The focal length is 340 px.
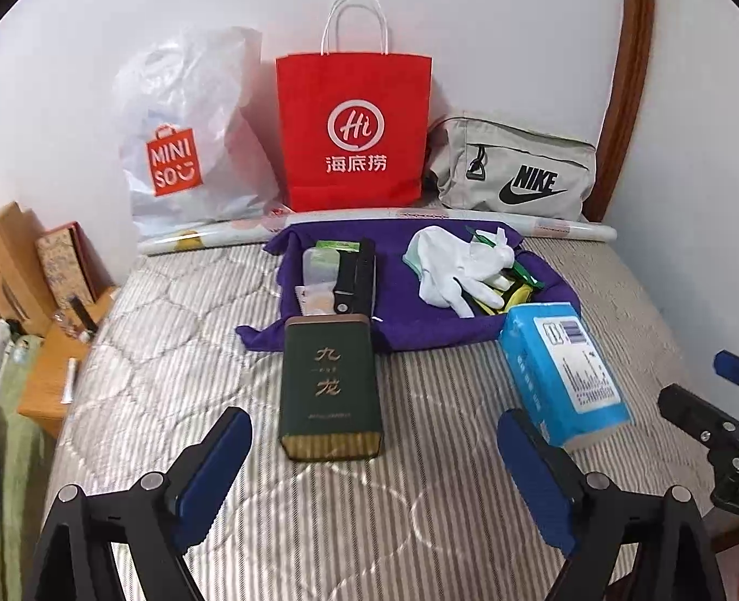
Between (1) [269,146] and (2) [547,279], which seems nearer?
(2) [547,279]

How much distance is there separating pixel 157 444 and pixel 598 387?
0.435 meters

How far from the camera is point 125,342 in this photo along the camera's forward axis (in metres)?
0.350

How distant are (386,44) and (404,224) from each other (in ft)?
1.115

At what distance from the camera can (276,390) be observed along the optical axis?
0.319 metres

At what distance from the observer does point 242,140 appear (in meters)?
0.427

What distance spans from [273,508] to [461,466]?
6.67 inches

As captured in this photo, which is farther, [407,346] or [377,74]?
[377,74]

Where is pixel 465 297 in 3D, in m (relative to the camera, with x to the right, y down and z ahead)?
(0.112, -0.004, 0.381)

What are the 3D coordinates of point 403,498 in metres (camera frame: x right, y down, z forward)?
(0.029, 0.166, 0.245)

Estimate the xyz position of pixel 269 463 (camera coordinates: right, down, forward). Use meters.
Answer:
(-0.090, 0.143, 0.262)

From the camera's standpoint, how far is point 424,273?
374 millimetres

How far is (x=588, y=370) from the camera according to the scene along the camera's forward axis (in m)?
0.271

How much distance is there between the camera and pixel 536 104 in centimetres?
55.5

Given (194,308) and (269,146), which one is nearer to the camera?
(194,308)

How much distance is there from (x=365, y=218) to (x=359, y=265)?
0.357 feet

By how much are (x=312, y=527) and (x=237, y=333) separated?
0.208 meters

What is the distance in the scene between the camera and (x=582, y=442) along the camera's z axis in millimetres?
247

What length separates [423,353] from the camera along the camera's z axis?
358 mm

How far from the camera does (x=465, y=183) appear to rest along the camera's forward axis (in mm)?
526

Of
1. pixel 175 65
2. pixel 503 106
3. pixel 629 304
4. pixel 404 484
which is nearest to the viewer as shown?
pixel 404 484

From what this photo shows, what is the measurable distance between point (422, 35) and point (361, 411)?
60.4 centimetres

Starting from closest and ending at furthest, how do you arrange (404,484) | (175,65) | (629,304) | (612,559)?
(612,559) → (404,484) → (175,65) → (629,304)
